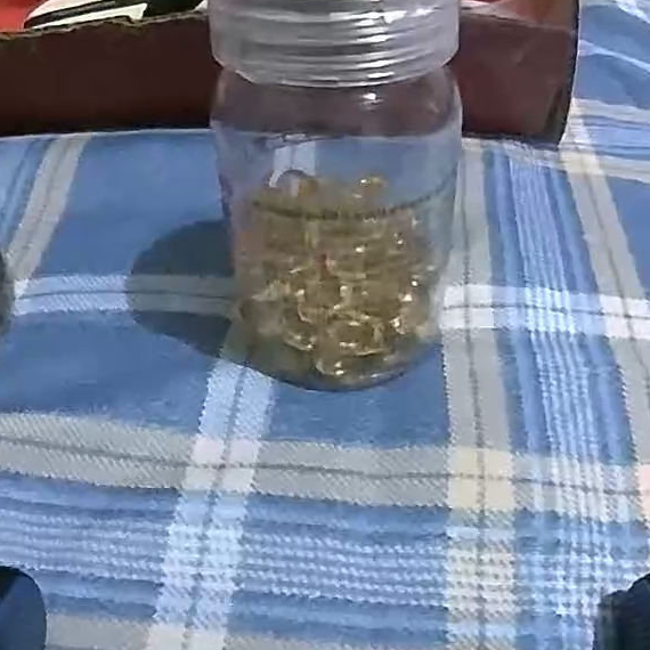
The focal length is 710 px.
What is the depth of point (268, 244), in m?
0.122
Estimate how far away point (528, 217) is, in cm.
17.6
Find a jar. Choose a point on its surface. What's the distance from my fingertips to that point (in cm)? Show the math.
Where the fingertips would meet: pixel (333, 570), depth: about 12.9 cm
Jar: pixel (336, 104), depth: about 9.8 cm
Forward = object depth - fingertip depth = 9.8 - 12.9 = -3.1 cm
Right of the fingertips: about 0.0 cm
Down from the fingertips: about -7.6 cm
Distance = sqrt(forward^2 + right^2 + down^2) = sqrt((-3.1)^2 + 0.0^2 + (-7.6)^2) = 8.2 cm
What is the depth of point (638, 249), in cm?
16.8
